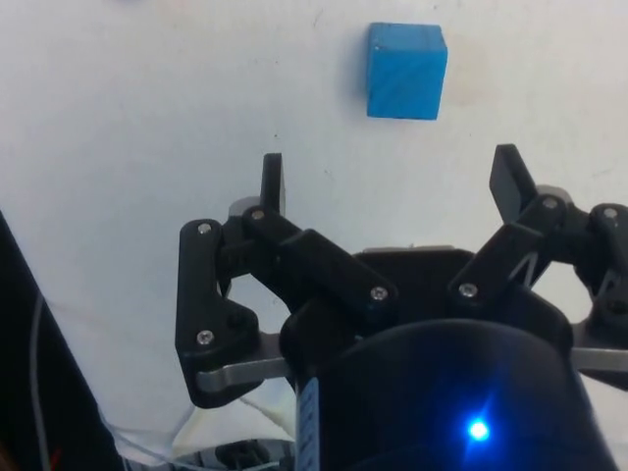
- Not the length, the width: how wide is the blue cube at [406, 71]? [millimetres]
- 51 millimetres
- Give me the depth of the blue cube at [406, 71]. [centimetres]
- 38.9 centimetres
